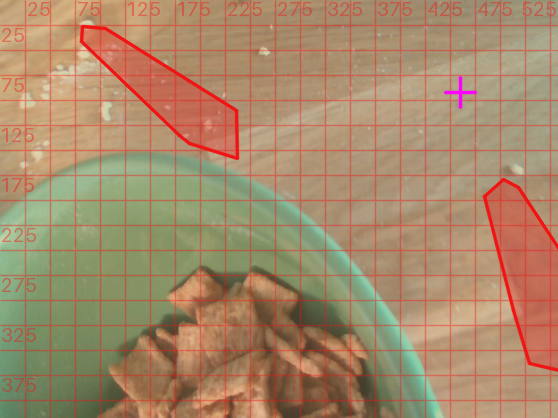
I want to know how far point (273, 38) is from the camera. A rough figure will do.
0.21m

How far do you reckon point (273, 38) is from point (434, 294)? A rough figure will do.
0.12m

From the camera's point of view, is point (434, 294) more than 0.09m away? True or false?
true

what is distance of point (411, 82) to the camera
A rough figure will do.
0.20m

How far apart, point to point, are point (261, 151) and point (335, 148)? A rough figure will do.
0.03m

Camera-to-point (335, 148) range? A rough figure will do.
0.21m

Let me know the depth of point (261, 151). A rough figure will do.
0.21m

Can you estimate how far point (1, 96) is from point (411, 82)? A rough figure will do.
0.17m

